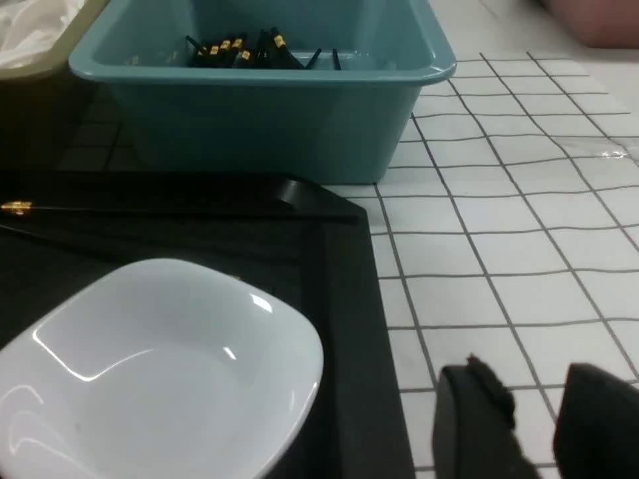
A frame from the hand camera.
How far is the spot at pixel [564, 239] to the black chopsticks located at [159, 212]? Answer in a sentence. The Euclidean distance from the spot at pixel [564, 239] to the black chopsticks located at [159, 212] measures 25.1cm.
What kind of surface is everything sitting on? A white surface with a dark grid
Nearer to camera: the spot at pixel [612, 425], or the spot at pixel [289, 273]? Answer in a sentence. Comparing how far the spot at pixel [612, 425] and the spot at pixel [289, 273] are from the camera, the nearer is the spot at pixel [612, 425].
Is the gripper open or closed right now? The gripper looks open, with a gap between its two dark fingers.
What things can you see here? I can see a white dish, a black tray, a teal bin, slim black sticks with gold bands, part of a tan container and a reddish object at the top right edge.
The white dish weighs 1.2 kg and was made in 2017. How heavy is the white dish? The white dish weighs 1.2 kg.
